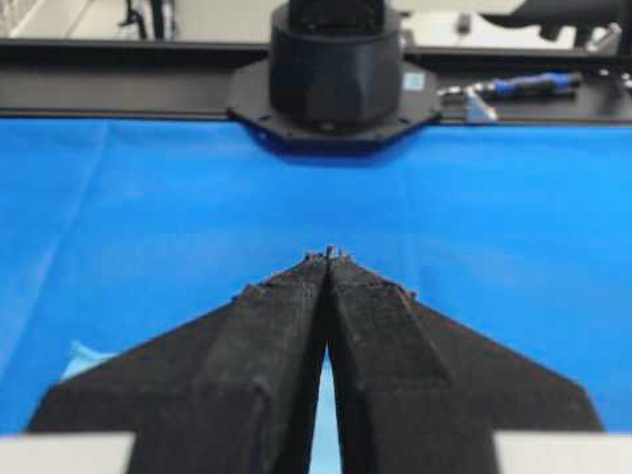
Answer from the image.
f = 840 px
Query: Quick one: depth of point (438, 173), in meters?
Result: 0.739 m
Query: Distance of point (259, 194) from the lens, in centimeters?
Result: 71.0 cm
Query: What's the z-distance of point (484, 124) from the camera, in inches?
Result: 32.3 in
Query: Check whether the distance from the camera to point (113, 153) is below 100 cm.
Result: yes
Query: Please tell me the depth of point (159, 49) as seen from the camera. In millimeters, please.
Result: 904 mm
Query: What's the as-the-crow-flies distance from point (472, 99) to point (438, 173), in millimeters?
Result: 123 mm
